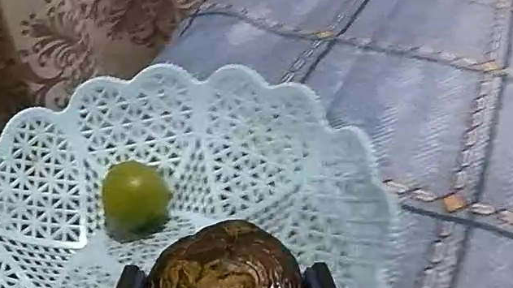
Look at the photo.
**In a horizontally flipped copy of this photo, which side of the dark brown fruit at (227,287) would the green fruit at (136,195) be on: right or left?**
Right

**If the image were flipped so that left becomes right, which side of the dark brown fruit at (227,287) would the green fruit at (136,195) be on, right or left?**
Right

